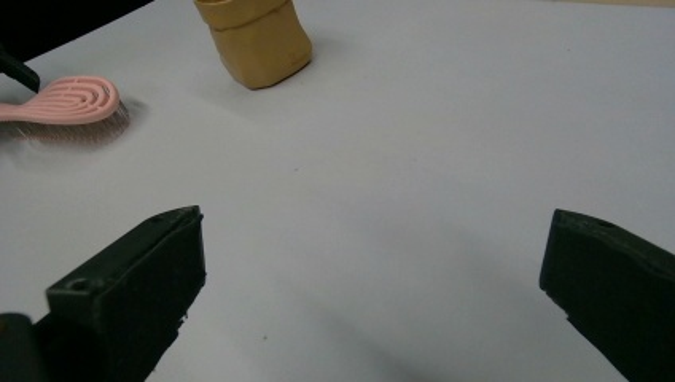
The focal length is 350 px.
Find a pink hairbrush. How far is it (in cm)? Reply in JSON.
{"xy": [75, 110], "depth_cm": 29.5}
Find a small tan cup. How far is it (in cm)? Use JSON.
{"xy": [263, 45], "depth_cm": 28.9}
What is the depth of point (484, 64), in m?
0.27
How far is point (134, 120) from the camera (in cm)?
32.9
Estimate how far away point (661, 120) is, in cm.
19.7
